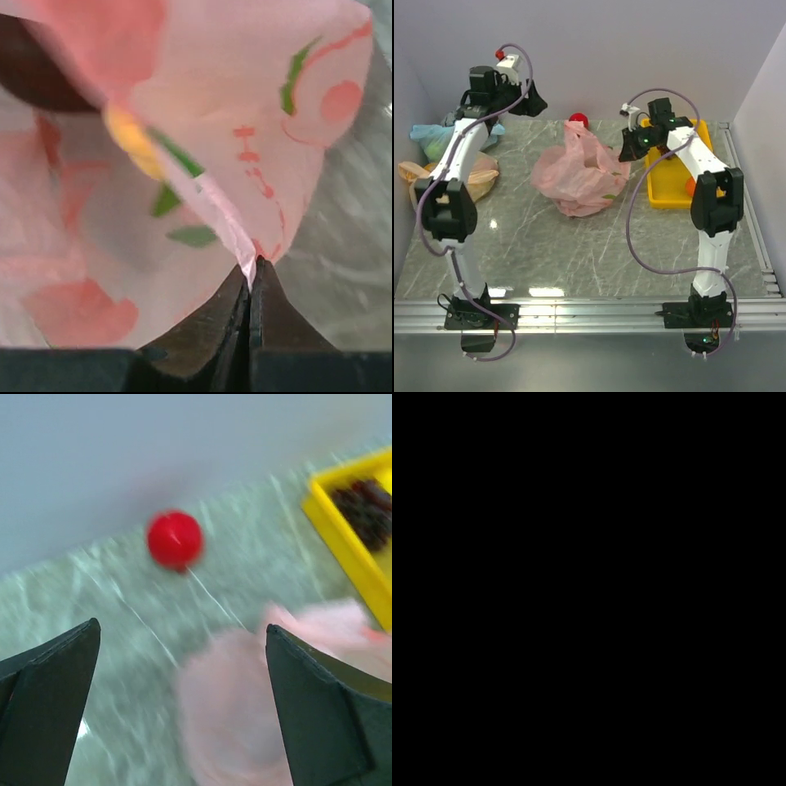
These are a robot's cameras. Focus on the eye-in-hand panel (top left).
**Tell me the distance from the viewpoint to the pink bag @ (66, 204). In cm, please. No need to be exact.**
~29 cm

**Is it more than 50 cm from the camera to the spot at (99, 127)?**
no

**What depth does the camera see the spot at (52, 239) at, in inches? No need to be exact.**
~11 in

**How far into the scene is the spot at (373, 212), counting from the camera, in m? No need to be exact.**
~0.24 m

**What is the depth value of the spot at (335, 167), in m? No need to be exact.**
~0.25 m

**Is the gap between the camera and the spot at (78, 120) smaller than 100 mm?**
no

